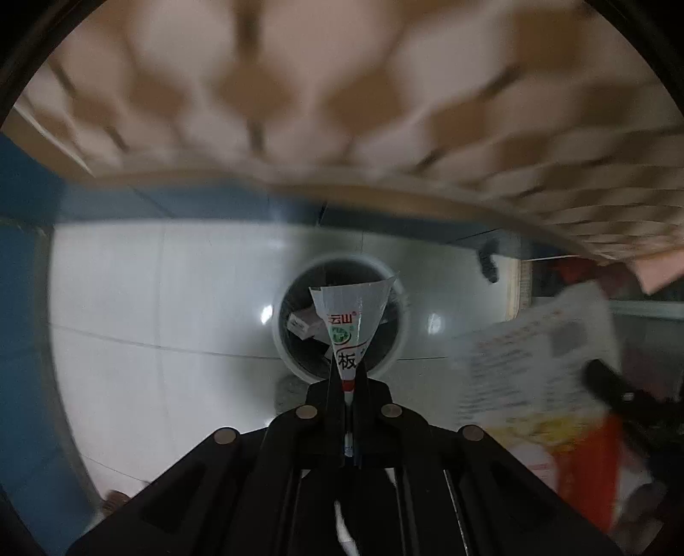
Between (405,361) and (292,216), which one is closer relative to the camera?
(292,216)

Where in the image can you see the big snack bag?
[533,364]

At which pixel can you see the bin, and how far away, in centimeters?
[282,337], 47.7 centimeters

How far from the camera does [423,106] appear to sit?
0.346 feet

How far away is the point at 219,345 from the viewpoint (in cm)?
66.9

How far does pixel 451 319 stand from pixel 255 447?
0.827 m

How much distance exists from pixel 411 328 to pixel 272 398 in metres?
0.462

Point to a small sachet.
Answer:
(351, 329)

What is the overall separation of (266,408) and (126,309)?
1.752ft

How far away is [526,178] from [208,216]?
582 mm

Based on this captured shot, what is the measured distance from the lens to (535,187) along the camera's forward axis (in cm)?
16.4

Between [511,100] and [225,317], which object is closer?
[511,100]

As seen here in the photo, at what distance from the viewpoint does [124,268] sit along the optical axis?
59.6 cm

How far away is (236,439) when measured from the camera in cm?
6.7

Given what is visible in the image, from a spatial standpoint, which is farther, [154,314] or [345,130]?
[154,314]

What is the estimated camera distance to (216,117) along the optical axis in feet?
0.359

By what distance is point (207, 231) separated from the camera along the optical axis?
25.73 inches

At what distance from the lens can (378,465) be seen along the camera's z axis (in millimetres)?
69

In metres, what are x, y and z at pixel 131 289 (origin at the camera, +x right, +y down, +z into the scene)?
(-0.647, -0.003, 0.604)

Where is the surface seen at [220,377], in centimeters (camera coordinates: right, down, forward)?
(-35.8, 25.0, 66.9)

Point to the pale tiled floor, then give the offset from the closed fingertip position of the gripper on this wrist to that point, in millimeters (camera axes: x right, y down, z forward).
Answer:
(162, 325), offset (-532, 67, 500)
